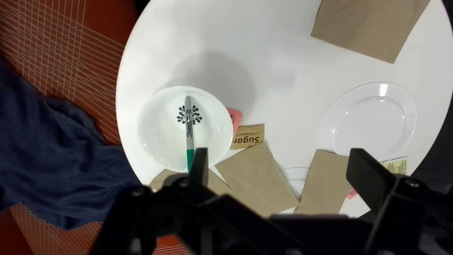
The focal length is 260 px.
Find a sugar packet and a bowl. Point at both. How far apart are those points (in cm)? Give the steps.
Sugar packet: pixel (249, 136), depth ≈ 47.8 cm
Bowl: pixel (159, 130), depth ≈ 44.0 cm
Gap across the image ≈ 15.6 cm
Depth gap = 47.8 − 44.0 = 3.8 cm
Distance = √(gap across the image² + depth gap²) = √(15.6² + 3.8²) = 16.1 cm
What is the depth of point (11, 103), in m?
0.687
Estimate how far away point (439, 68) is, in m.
0.451
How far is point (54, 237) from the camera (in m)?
0.930
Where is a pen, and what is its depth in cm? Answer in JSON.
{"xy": [189, 130], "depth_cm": 44.2}
